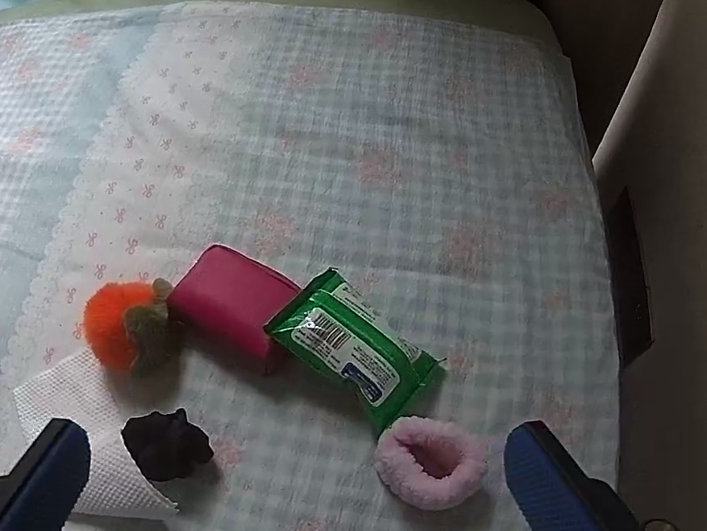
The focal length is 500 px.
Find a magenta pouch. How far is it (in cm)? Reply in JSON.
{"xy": [226, 296], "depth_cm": 36.8}
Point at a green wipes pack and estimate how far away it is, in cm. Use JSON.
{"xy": [325, 325], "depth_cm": 34.0}
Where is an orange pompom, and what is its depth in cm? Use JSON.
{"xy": [106, 307], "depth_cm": 35.9}
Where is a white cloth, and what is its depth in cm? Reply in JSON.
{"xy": [74, 390], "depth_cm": 39.0}
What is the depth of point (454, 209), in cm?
42.0
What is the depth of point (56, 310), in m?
0.43
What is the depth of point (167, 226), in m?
0.46
